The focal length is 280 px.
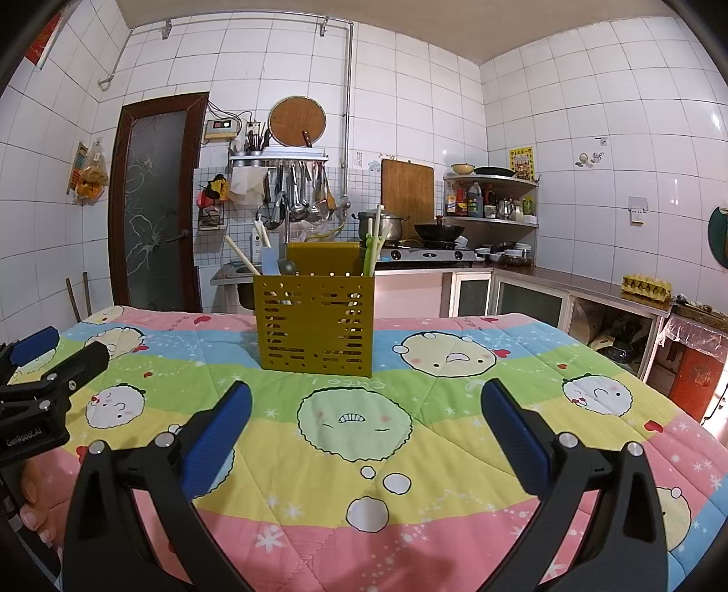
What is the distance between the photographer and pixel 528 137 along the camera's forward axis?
167.1 centimetres

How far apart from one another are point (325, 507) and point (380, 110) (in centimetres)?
212.6

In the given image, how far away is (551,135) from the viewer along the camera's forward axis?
1.472 m

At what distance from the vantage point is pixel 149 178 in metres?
1.226

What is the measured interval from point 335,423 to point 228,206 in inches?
62.39

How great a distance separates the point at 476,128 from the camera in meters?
2.011

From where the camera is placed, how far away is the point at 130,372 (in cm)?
28.5

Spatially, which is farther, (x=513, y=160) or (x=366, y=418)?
(x=513, y=160)

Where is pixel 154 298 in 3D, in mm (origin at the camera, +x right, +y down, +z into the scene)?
(-1335, -3, 1410)

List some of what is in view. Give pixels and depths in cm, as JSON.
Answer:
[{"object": "colourful cartoon quilt", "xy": [432, 410], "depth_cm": 27.1}, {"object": "mustard-yellow slotted utensil holder", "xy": [315, 321], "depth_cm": 34.1}]

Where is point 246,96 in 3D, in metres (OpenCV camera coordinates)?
(-0.748, -1.275, 1.311)

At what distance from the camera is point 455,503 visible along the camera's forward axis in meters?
0.153

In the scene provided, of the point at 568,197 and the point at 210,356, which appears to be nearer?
the point at 210,356

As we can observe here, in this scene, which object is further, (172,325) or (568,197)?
(568,197)

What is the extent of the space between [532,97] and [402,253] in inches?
71.00

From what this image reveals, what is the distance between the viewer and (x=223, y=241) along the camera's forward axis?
4.914 ft

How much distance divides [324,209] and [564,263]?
1680 millimetres

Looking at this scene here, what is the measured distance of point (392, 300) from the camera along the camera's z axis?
1.422 metres
